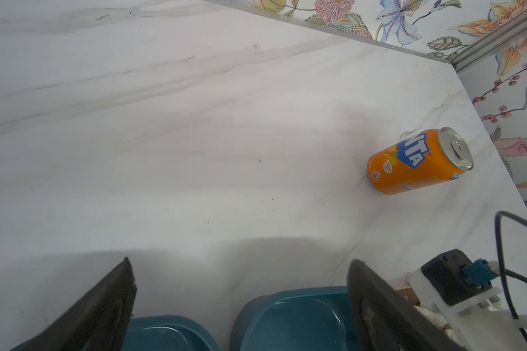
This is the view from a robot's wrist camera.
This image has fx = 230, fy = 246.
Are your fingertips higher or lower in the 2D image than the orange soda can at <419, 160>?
lower
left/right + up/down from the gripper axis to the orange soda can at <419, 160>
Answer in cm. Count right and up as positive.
23.3, -6.0
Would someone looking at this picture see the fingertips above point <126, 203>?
no
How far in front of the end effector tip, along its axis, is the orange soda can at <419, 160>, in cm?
19.0
